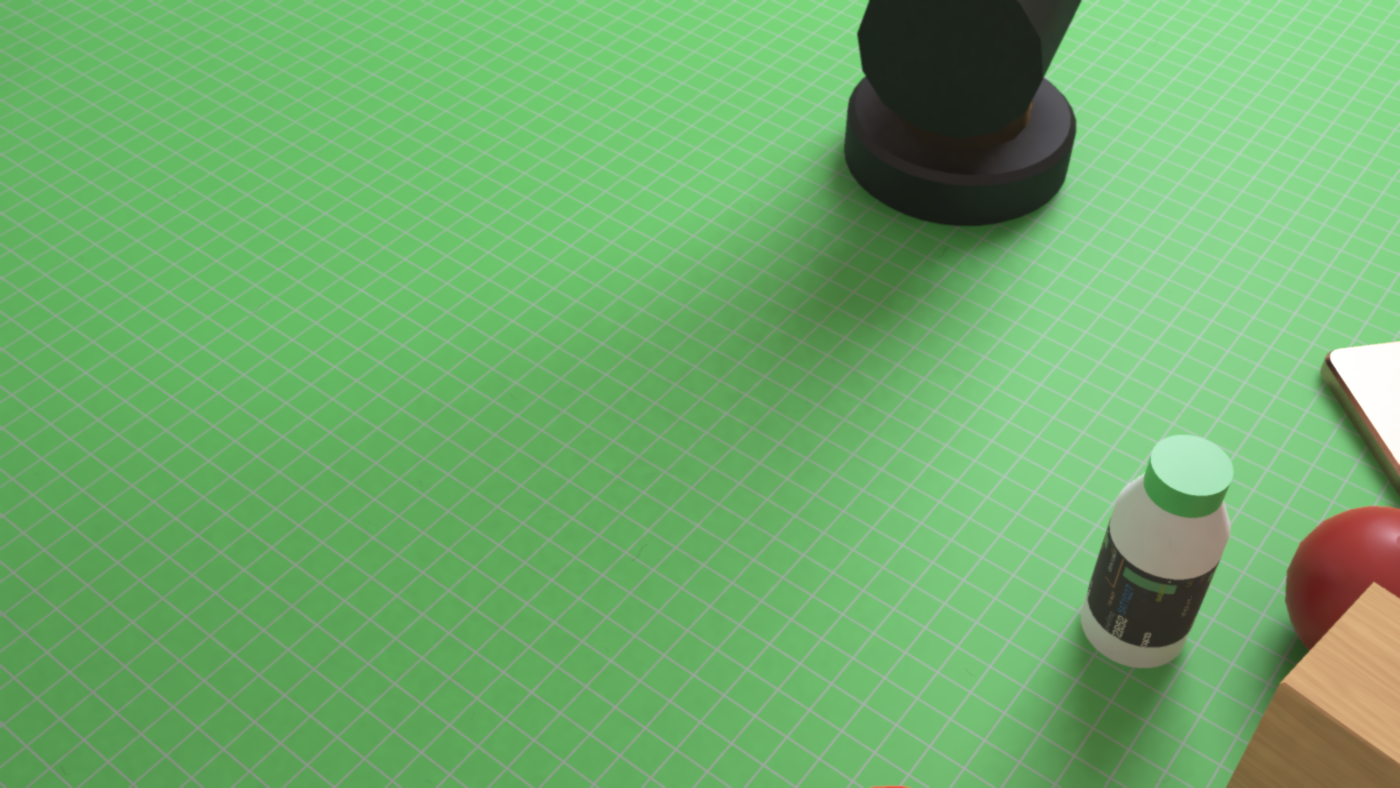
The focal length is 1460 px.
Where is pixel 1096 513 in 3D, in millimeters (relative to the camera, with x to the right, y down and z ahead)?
(179, 54, 660)

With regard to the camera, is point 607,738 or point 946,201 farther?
point 946,201

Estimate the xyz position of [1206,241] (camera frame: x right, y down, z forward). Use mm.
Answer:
(274, -83, 791)

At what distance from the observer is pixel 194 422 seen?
699mm

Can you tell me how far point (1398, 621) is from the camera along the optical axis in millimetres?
516

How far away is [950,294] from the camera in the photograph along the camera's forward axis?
0.762 meters

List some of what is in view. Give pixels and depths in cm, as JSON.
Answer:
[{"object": "bottle", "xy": [1159, 554], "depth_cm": 55.3}]

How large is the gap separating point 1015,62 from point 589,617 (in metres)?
0.344

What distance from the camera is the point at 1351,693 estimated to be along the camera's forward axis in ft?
1.627

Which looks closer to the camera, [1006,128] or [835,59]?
[1006,128]

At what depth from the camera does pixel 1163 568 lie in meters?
0.556

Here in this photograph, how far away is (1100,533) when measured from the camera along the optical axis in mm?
652

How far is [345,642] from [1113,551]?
0.316 meters

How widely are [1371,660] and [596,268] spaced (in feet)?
1.396

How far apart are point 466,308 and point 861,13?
1.182 ft

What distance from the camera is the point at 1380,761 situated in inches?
18.99

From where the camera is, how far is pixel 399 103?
0.880 metres

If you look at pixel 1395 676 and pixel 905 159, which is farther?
pixel 905 159
